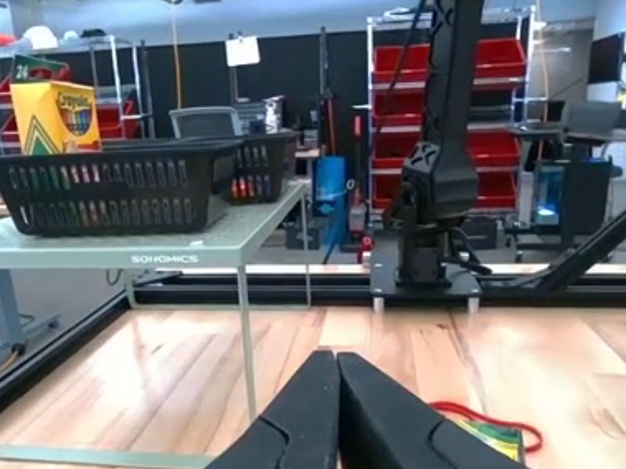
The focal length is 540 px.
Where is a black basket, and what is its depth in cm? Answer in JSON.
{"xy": [142, 189], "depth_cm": 33.4}
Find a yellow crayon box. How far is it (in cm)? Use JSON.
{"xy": [55, 106], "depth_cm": 34.1}
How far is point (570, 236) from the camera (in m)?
3.430
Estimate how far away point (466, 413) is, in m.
0.404
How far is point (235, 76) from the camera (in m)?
3.674
